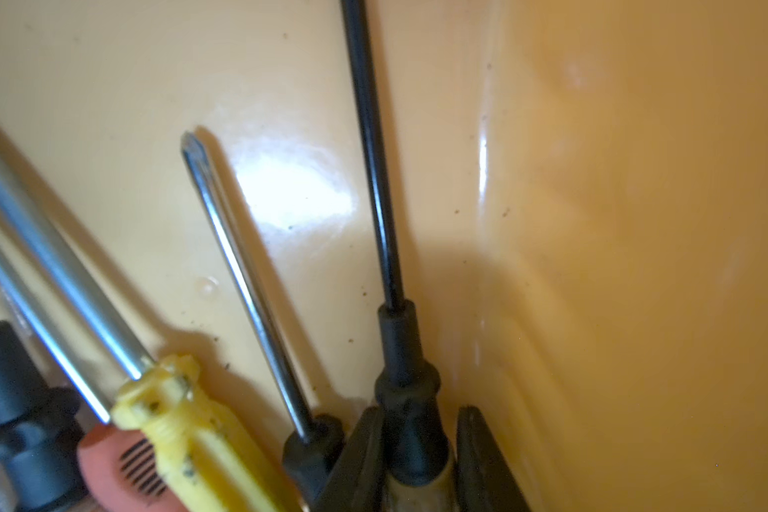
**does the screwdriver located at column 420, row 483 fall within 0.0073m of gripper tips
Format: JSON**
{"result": false}

